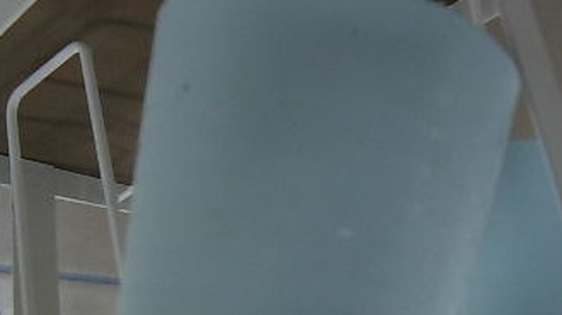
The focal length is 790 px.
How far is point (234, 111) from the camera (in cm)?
13.0
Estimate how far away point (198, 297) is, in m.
0.13
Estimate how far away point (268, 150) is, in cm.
12.8
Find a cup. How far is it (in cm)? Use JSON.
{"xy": [329, 113], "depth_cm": 12.9}
